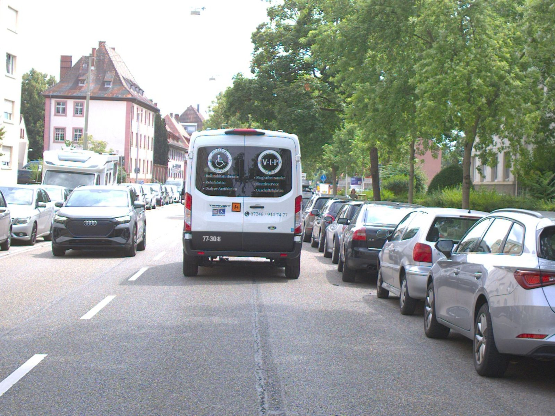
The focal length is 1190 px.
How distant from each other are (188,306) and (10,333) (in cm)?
334

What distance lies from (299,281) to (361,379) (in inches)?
402

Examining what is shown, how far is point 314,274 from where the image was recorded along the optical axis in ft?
72.9

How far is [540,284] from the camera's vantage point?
9.42 metres

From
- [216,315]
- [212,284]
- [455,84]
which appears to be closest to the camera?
[216,315]

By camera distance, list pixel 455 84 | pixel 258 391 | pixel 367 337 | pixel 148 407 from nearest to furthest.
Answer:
pixel 148 407 < pixel 258 391 < pixel 367 337 < pixel 455 84

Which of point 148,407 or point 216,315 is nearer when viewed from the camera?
point 148,407

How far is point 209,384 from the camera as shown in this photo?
9161 millimetres

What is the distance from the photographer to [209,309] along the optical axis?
15.0 meters

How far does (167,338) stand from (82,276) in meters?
9.40

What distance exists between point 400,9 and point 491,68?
171 inches

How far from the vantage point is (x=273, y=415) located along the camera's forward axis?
311 inches

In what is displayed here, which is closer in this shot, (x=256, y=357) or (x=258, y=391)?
(x=258, y=391)

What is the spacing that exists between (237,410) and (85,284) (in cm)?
1170

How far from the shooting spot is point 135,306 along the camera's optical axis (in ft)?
50.8

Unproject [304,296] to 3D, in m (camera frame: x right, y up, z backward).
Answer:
(0.39, -1.29, -17.38)

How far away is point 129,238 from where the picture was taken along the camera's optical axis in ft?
87.9

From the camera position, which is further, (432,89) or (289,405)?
(432,89)

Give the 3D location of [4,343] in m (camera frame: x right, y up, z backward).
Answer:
(-2.67, -1.31, -11.58)

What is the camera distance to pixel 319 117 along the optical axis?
57.9 meters

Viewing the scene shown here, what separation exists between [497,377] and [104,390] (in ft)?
10.7

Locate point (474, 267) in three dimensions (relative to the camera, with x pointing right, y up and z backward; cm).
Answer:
(188, -57, -1140)

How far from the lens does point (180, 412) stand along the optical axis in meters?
8.06
